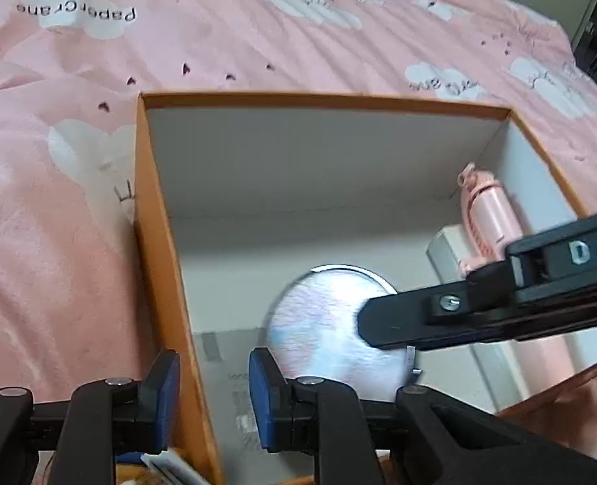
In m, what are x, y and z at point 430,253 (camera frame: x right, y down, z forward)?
(0.111, 0.009, 0.397)

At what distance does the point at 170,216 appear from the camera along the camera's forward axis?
0.35 metres

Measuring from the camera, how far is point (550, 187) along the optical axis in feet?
1.12

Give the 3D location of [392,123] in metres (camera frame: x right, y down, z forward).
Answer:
(0.069, -0.085, 0.338)

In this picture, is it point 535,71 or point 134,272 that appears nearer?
point 134,272

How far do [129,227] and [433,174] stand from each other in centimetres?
25.5

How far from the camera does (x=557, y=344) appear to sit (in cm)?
30.4

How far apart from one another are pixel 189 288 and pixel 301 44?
15.44 inches

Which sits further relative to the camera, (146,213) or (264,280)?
(264,280)

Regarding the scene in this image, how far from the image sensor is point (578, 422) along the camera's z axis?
0.31 metres

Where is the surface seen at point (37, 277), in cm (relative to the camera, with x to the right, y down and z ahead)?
(-13.4, 1.8, 22.4)

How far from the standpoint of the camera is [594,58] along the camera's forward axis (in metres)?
3.79

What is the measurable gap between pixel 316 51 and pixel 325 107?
0.30m

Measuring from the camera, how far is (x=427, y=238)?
408 mm

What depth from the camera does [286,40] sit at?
578mm

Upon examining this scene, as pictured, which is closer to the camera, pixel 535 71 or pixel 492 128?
pixel 492 128

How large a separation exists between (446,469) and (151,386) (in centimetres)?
6.9

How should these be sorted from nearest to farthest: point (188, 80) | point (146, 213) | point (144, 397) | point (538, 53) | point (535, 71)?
point (144, 397) → point (146, 213) → point (188, 80) → point (535, 71) → point (538, 53)

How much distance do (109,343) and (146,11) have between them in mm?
499

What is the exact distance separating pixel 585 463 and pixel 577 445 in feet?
1.01

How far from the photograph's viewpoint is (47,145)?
0.28 metres

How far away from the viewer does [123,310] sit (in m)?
0.26

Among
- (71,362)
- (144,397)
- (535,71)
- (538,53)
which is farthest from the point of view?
(538,53)
